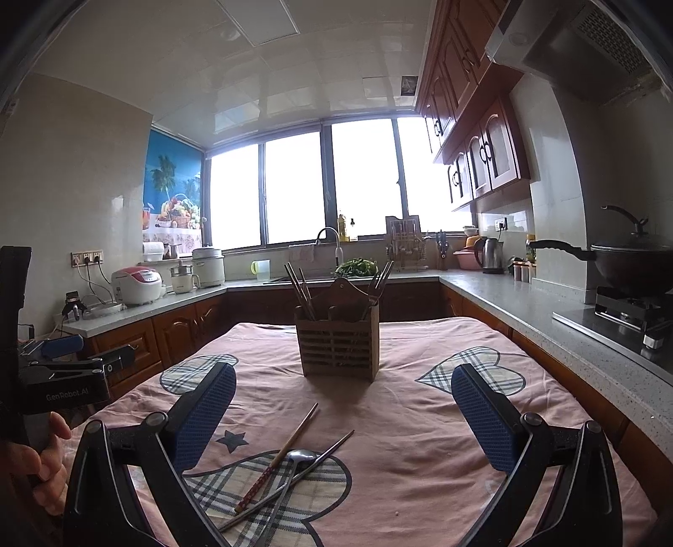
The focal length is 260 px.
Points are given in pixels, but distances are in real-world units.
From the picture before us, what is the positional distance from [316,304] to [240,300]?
4.444 feet

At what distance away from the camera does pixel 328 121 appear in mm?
2120

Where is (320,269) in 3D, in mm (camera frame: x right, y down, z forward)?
(-180, -154, 2128)

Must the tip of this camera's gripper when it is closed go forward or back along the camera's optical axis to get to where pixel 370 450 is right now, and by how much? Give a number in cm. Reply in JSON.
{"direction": "forward", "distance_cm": 13.6}

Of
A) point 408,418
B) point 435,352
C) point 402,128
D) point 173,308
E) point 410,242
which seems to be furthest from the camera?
point 402,128

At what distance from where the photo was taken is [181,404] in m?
0.07

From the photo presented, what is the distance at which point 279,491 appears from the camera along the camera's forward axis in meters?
0.20

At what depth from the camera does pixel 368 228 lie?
2.25 metres

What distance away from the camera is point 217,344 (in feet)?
2.18

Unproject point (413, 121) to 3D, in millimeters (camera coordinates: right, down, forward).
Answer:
(684, -1605, 2053)

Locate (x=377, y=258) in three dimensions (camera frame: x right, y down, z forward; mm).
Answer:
(280, -245, 2065)

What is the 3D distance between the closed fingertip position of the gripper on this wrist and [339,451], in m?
0.21

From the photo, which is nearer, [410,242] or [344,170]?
[410,242]

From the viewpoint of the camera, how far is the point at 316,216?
2.33 m

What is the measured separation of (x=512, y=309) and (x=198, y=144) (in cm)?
301.2

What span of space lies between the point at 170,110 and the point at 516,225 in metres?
2.72

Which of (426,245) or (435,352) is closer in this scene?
(435,352)

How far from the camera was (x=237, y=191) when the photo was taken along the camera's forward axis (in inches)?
94.44

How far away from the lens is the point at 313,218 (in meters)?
2.33

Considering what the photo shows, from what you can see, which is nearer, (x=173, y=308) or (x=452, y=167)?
(x=173, y=308)

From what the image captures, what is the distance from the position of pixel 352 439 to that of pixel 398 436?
0.06 m

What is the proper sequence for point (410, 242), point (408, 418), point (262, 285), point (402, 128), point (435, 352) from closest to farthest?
1. point (408, 418)
2. point (435, 352)
3. point (262, 285)
4. point (410, 242)
5. point (402, 128)

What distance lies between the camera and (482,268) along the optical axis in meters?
1.50

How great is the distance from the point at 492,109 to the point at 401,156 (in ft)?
4.33

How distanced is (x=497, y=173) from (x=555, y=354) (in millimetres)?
1045

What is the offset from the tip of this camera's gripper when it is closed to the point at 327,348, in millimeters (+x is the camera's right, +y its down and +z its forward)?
(-29, 74, 342)

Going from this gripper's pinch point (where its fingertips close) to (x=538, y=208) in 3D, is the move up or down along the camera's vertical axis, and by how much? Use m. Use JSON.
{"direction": "up", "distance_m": 0.358}
